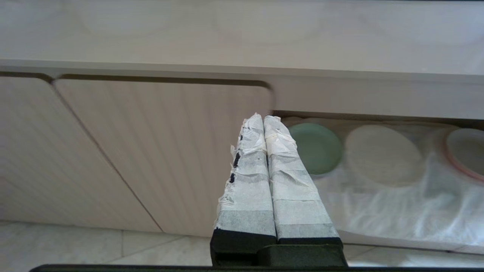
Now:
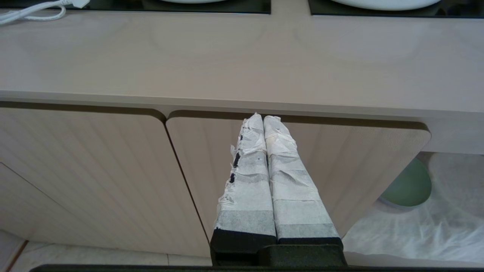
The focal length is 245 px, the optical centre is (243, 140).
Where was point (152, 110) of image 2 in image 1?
[33, 73]
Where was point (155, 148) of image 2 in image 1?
[51, 111]
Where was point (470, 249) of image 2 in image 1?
[375, 214]
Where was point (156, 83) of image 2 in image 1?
[37, 51]
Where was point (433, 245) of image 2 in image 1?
[344, 213]
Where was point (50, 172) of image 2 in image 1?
out of view
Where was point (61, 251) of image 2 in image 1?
[21, 228]
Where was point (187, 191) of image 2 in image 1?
[100, 155]
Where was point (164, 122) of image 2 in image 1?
[47, 84]
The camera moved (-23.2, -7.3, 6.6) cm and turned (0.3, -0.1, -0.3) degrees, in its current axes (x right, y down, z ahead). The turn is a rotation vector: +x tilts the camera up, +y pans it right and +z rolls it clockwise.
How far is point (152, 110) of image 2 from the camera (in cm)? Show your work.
In image 1: (33, 73)
Lens distortion: small
Without the rotation = (33, 73) rotated by (-0.3, 0.1, 0.3) degrees = (34, 73)
Disparity in x = 34 − 152 = -118 px
Pixels from centre = 34 − 243 = -209 px
Depth = (focal length × move right − pixels from centre × move ahead) / disparity = (245 × (-23.2) − (-209) × 6.6) / (-118) = (-5684 − (-1379.4)) / (-118) = -4304.6 / (-118) = 36.5 cm
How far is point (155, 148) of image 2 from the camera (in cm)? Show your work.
In image 1: (51, 111)
Lens distortion: small
Without the rotation = (51, 111) rotated by (-0.3, 0.1, 0.3) degrees = (52, 111)
Disparity in x = 52 − 155 = -103 px
Pixels from centre = 52 − 243 = -191 px
Depth = (focal length × move right − pixels from centre × move ahead) / disparity = (245 × (-23.2) − (-191) × 6.6) / (-103) = (-5684 − (-1260.6)) / (-103) = -4423.4 / (-103) = 42.9 cm
